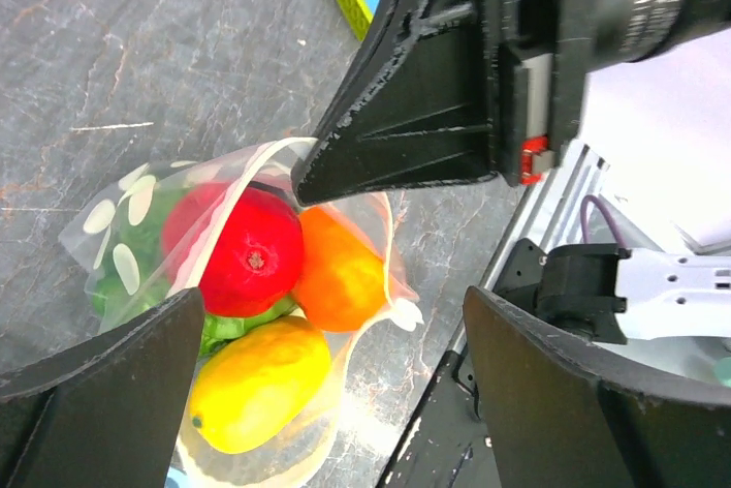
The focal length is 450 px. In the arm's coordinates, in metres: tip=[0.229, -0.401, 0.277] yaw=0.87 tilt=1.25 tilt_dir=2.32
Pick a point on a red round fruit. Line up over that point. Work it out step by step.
Red round fruit: pixel (254, 265)
Where the gripper would land: (267, 341)
Offset right in the image ≈ -0.015 m
Offset up in the image ≈ 0.035 m
Image right, in the arm's axes = (cos(yaw), sin(yaw)) = (cos(0.87), sin(0.87)) = (0.645, 0.764)
Image up, in the arm's axes = (-sin(yaw), cos(yaw)) = (-0.764, 0.645)
Move = offset right * image right + offset up * image up = -0.015 * (0.645, 0.764) + 0.035 * (-0.764, 0.645) = (-0.036, 0.011) m
Goal = tip + move = (0.229, -0.401) + (-0.036, 0.011) = (0.193, -0.390) m
Length of the move = sqrt((-0.036)^2 + 0.011^2) = 0.038 m
Lined up to begin with (within 0.02 m)? 0.038 >= 0.02, so no
